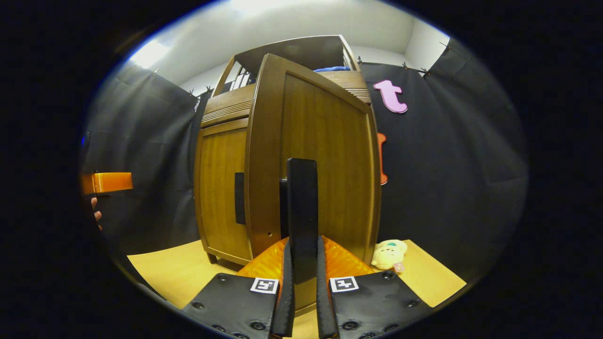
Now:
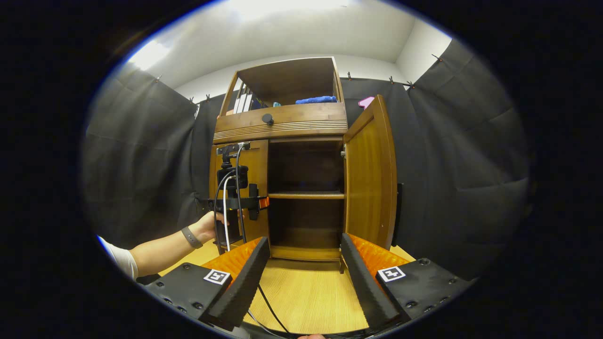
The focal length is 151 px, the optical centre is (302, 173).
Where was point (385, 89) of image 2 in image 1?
[400, 74]
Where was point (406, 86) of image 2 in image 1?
[421, 73]
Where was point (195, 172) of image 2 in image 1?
[193, 166]
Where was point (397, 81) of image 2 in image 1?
[411, 67]
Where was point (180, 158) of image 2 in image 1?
[177, 153]
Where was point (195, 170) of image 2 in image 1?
[193, 164]
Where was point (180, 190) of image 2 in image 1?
[176, 187]
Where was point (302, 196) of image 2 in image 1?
hidden
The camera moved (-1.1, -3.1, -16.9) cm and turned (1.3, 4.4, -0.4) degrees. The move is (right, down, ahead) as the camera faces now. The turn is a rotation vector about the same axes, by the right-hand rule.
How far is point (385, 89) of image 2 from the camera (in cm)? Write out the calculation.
Match in image 1: (400, 74)
Lens distortion: too large to triangulate
Depth ≈ 96.8 cm
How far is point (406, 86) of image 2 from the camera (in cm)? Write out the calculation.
Match in image 1: (421, 73)
Lens distortion: too large to triangulate
Depth ≈ 96.7 cm
